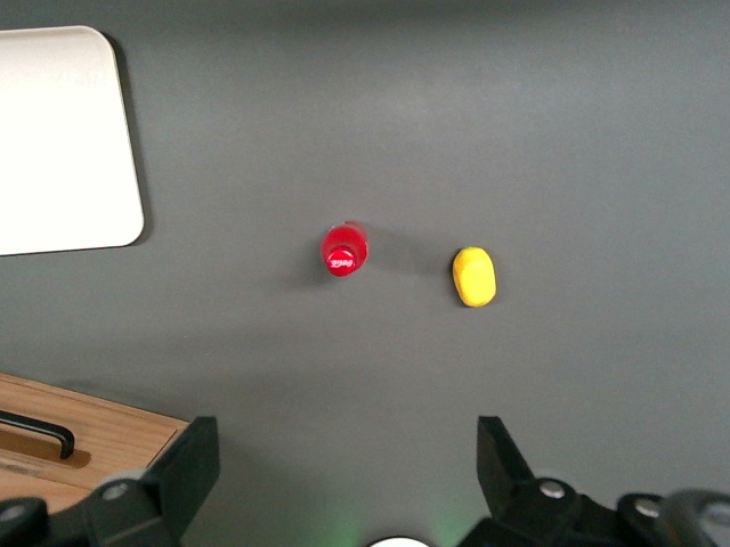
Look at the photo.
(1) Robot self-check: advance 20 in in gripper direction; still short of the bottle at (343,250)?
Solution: Nope.
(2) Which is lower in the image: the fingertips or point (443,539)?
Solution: Point (443,539).
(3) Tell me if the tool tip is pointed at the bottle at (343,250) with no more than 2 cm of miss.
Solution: Nope.
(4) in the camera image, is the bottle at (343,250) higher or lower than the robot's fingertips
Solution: Higher.
